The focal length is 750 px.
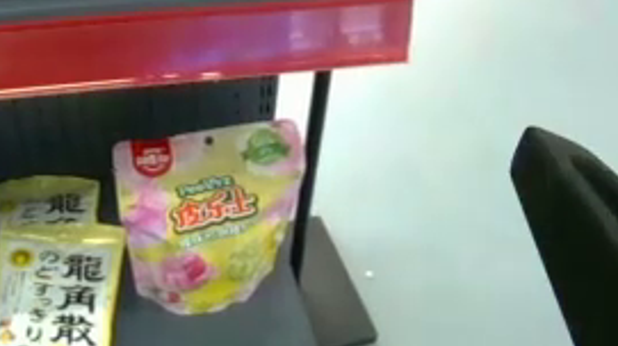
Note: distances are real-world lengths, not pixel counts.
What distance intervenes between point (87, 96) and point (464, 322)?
94.3 centimetres

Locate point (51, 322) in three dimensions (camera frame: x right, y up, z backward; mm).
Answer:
(-256, -150, -714)

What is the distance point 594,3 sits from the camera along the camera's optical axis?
92.96 inches

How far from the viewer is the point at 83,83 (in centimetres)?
40.2

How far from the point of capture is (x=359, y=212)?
65.55 inches

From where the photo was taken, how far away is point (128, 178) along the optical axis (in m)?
0.652

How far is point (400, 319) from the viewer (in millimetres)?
1475

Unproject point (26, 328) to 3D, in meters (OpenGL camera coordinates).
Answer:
(-0.278, -0.155, -0.702)

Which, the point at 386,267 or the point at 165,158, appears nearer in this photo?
the point at 165,158

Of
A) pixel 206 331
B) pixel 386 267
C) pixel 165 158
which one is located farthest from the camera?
pixel 386 267

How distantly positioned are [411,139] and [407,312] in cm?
50.8

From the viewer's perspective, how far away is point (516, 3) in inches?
90.71

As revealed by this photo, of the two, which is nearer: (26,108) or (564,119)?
(26,108)

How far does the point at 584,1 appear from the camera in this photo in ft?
7.728

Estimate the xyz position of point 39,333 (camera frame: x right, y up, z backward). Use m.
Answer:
(-0.263, -0.159, -0.702)

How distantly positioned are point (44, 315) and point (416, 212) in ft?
3.568

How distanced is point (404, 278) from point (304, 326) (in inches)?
30.58

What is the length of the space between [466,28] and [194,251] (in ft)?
5.365

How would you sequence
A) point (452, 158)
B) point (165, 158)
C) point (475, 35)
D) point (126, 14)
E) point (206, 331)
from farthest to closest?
point (475, 35), point (452, 158), point (206, 331), point (165, 158), point (126, 14)

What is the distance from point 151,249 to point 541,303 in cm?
103.5

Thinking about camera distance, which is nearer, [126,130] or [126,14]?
[126,14]

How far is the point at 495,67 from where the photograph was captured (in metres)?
2.093

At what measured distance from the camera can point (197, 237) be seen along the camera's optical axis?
0.715 metres
